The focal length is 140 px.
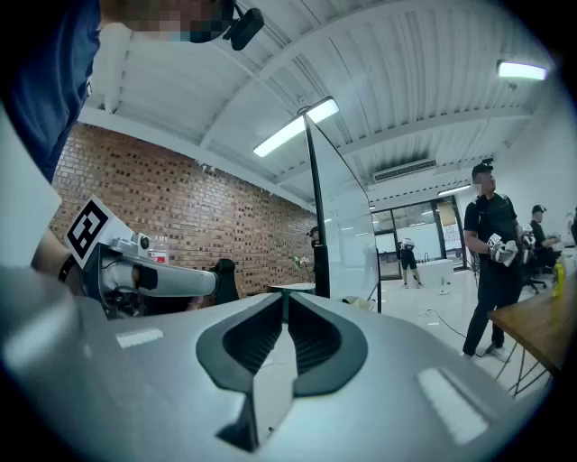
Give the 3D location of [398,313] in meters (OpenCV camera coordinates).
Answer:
(1.660, 1.294, 1.541)

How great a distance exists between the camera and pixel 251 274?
71.95 inches

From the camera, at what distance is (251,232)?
199.0 cm

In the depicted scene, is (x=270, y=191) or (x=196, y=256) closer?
(x=196, y=256)

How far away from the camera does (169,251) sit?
43.29 inches

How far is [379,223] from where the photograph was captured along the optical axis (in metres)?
3.644

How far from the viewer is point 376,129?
1.477 metres

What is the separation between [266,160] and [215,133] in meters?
0.922

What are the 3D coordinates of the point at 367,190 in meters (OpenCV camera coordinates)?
(1.816, -0.873, 2.842)

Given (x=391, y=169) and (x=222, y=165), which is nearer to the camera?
(x=222, y=165)

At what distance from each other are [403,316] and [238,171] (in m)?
3.281

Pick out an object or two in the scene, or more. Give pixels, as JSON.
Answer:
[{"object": "pale board", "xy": [353, 236]}]

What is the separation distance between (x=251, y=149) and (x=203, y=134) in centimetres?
72.5

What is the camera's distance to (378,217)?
144.19 inches

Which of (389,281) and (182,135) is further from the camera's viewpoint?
(389,281)

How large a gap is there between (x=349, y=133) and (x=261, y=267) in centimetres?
236.0

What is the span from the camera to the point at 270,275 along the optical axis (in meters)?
2.089

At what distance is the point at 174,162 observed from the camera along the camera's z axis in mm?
1208
